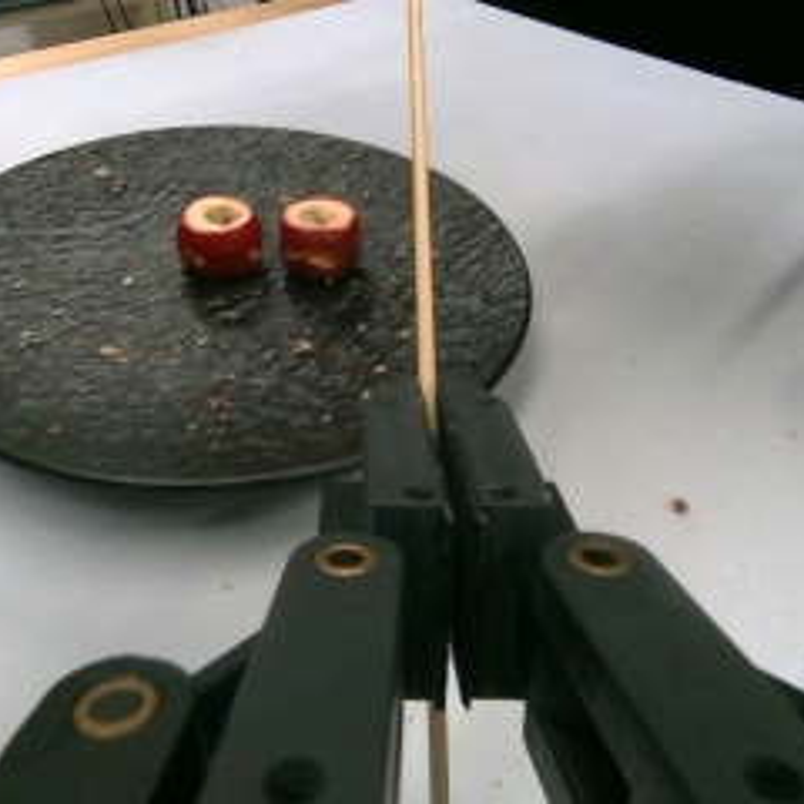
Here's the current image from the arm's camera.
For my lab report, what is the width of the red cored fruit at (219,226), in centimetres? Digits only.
2.8
